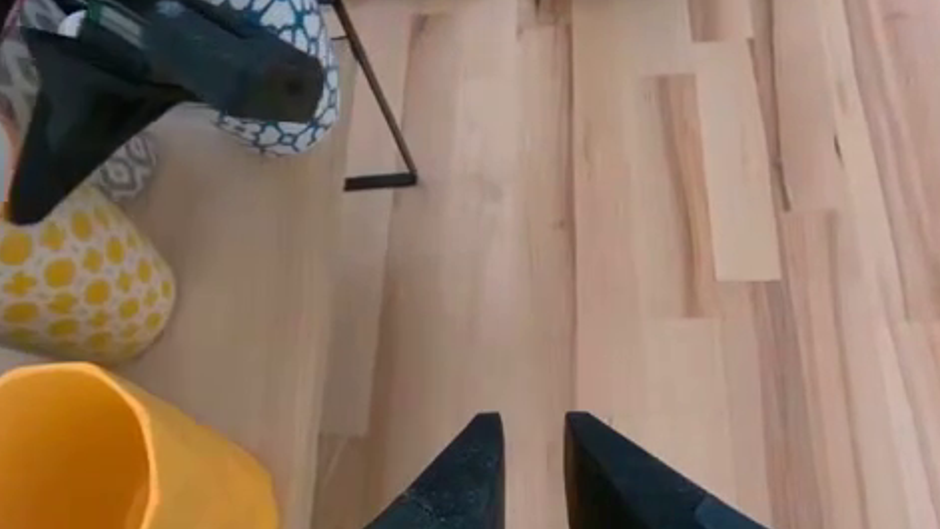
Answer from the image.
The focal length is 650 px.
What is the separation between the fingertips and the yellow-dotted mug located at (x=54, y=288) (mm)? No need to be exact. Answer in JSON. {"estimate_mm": 226}
